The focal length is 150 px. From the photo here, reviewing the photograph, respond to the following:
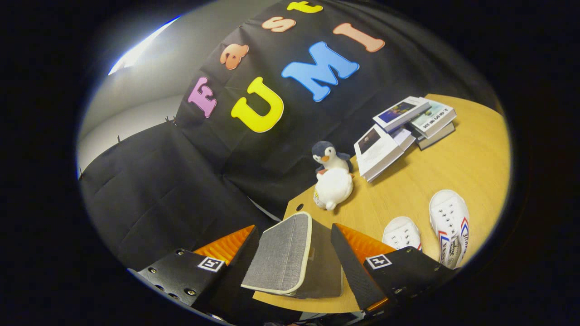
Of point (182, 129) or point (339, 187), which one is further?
point (182, 129)

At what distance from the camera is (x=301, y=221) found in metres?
0.350

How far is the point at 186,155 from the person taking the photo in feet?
3.098

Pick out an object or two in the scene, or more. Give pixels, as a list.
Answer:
- table [453, 172]

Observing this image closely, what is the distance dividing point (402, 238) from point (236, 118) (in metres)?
1.027

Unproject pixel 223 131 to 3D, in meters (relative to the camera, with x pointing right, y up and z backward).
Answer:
(-0.488, 0.294, -0.923)

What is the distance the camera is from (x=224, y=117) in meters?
0.861

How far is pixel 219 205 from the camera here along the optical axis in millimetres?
935

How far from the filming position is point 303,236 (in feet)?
0.973

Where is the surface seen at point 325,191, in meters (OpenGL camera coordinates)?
(0.116, -0.098, -0.538)

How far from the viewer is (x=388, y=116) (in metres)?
0.485

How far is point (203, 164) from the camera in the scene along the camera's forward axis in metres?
1.028

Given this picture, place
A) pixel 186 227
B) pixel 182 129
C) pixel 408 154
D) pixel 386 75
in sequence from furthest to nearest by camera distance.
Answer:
pixel 182 129
pixel 186 227
pixel 386 75
pixel 408 154

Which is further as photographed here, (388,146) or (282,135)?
(282,135)

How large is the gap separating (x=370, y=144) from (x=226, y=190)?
1.013 m

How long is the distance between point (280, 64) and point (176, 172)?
1045 mm

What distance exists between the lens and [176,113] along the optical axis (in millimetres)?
923

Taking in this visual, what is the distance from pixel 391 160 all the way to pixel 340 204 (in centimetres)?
27.4
